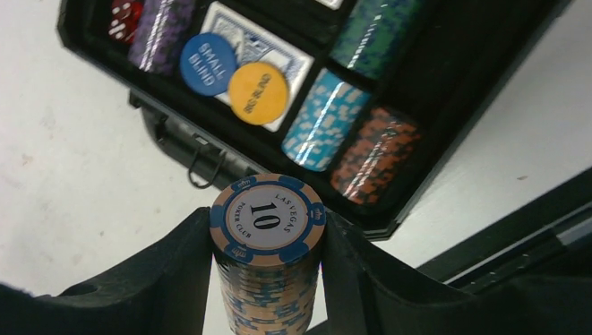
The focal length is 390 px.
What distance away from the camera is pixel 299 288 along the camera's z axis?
0.14 metres

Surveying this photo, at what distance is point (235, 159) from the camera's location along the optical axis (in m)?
0.35

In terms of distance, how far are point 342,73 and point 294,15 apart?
66 millimetres

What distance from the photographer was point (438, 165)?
0.26 meters

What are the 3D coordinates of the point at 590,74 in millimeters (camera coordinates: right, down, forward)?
(191, -60, 262)

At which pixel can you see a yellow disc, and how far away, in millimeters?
[258, 94], 300 millimeters

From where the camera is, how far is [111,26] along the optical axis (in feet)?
1.07

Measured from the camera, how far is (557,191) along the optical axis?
29.2 centimetres

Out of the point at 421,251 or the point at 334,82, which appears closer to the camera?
the point at 334,82

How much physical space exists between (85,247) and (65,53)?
22.8 centimetres

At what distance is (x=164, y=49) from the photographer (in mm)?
302

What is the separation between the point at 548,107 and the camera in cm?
27.4

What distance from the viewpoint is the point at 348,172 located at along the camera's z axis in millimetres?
282

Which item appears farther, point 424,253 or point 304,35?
point 424,253

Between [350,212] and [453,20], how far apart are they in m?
0.15

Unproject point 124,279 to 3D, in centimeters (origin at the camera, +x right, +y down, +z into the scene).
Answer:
(-3.5, 2.3, 7.8)

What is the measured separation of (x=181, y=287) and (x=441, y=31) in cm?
25.0

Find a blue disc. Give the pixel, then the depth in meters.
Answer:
[207,64], 0.306 meters

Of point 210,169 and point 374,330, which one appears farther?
point 210,169
